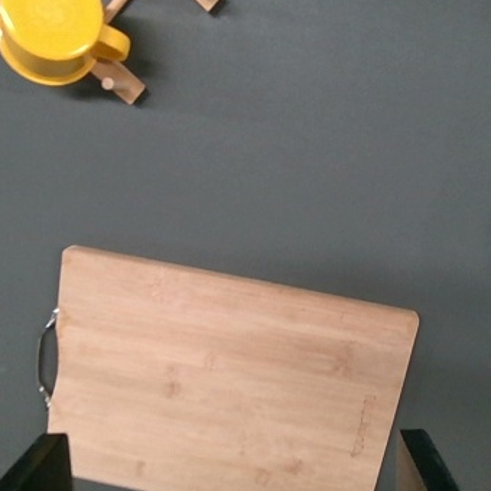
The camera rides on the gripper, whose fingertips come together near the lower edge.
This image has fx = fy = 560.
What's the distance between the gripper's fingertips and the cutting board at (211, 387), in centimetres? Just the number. 38
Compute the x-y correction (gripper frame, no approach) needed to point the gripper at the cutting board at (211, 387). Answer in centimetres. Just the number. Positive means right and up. (-5, -10)
